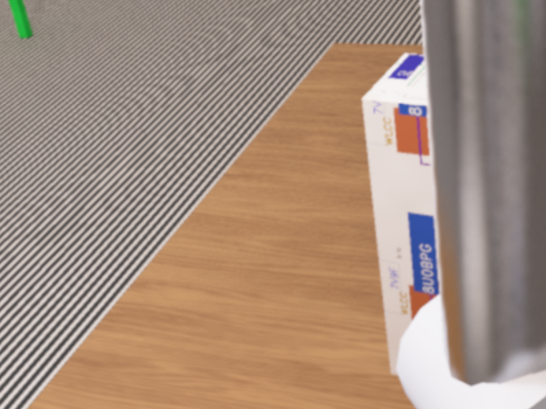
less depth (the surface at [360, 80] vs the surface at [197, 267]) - the surface at [197, 267]
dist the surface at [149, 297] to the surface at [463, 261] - 39.8 centimetres
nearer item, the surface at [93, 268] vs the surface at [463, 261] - the surface at [463, 261]
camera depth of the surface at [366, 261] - 74.8 centimetres
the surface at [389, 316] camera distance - 61.1 centimetres
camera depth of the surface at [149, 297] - 74.9 centimetres
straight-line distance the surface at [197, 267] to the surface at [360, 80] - 33.7 centimetres
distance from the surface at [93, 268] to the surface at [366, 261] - 149.2 centimetres
